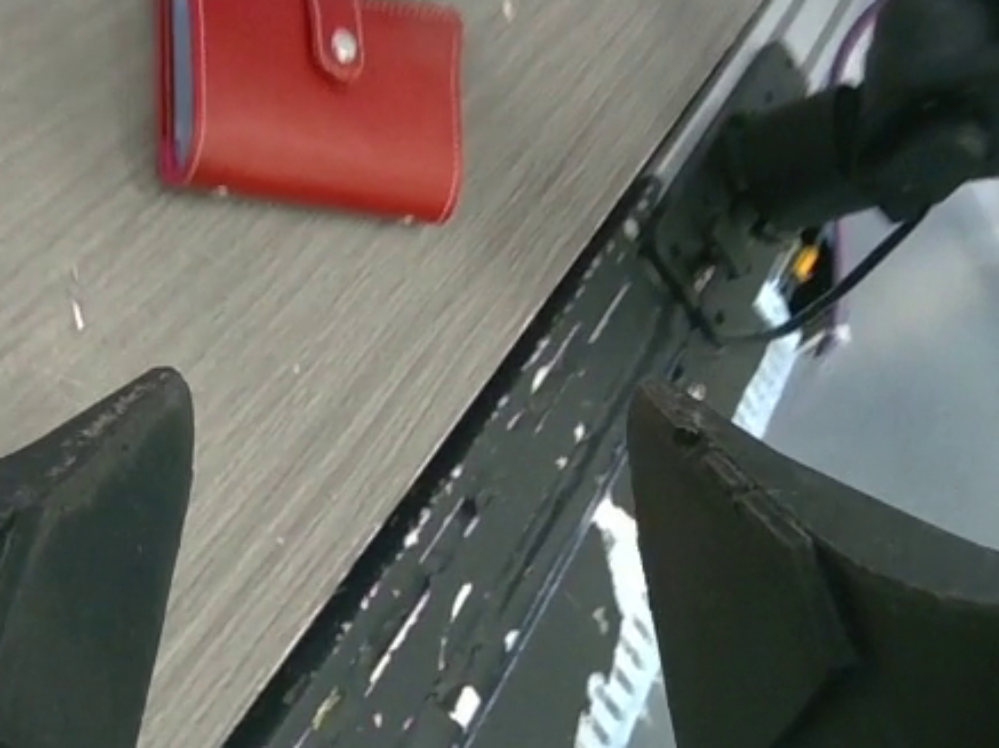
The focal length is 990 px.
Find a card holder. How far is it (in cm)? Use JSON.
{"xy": [312, 67], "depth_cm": 31.3}
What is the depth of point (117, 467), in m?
0.11
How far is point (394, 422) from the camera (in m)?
0.34
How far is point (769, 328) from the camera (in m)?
0.49
